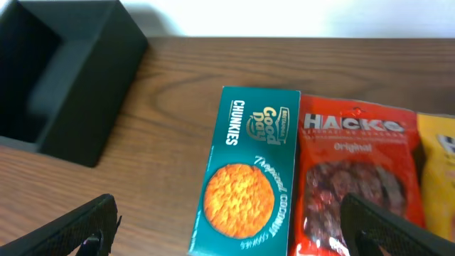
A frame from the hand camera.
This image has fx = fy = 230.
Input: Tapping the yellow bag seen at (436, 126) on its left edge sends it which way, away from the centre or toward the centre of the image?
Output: Away from the centre
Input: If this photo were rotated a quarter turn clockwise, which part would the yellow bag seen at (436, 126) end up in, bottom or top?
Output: Bottom
